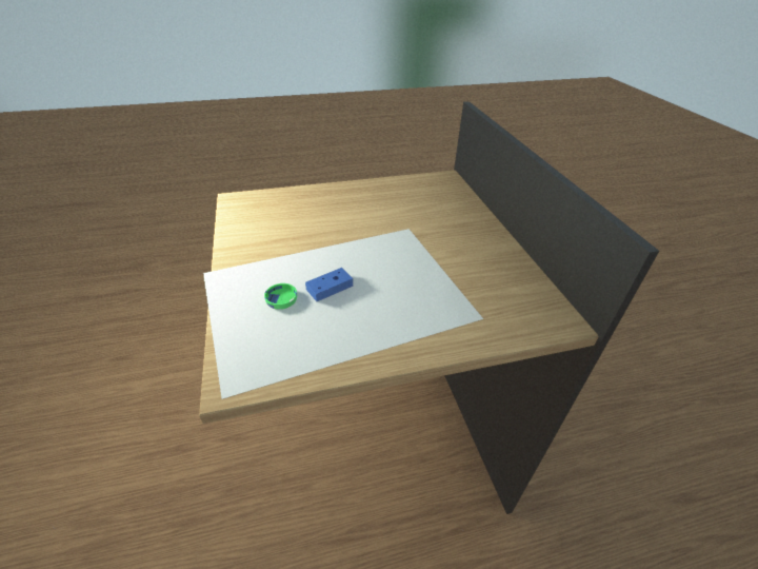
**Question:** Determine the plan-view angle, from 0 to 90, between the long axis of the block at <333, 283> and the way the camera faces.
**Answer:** 54 degrees

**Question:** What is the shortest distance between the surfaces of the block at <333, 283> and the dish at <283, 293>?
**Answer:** 23 millimetres

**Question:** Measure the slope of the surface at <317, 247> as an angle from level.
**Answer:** 1 degree

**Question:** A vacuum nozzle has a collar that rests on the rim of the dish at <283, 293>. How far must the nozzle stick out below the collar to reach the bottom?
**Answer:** 13 millimetres

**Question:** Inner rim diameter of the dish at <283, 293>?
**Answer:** 65 millimetres

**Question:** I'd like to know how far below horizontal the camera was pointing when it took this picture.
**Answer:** 41 degrees

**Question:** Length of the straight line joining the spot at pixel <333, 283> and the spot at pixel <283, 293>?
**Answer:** 113 millimetres

